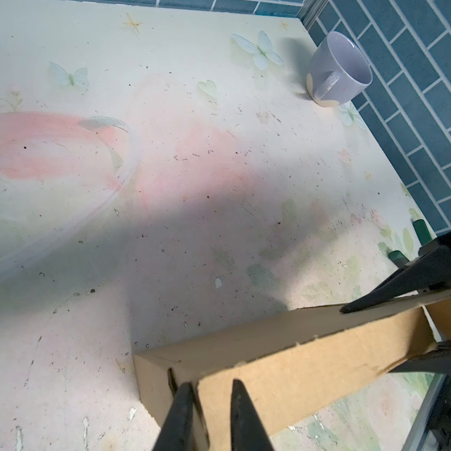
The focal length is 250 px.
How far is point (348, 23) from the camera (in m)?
0.615
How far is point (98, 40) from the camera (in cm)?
34.5
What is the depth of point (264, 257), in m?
0.346
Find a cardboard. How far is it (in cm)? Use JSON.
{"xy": [302, 356], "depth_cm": 13.2}
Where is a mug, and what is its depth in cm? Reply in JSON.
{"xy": [340, 72], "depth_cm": 45.1}
